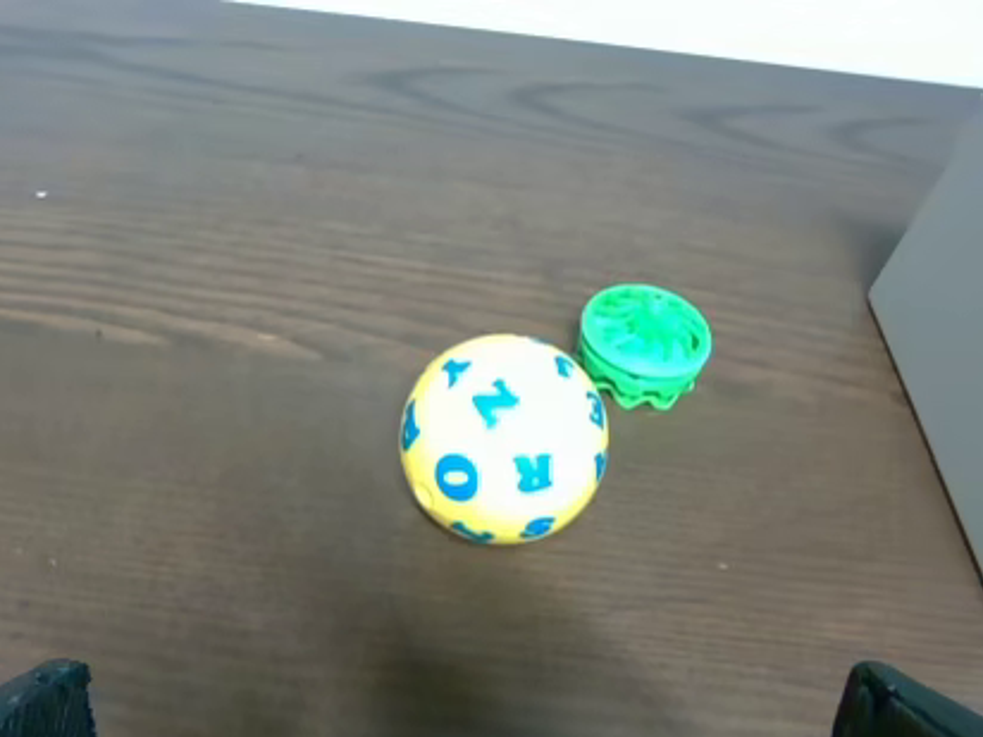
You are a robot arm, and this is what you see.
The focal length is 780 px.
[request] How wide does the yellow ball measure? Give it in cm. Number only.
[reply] 6.2
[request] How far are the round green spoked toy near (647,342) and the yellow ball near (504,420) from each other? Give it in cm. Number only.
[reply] 11.0
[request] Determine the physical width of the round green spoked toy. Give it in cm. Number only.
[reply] 5.1
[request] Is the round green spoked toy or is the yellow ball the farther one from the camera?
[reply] round green spoked toy
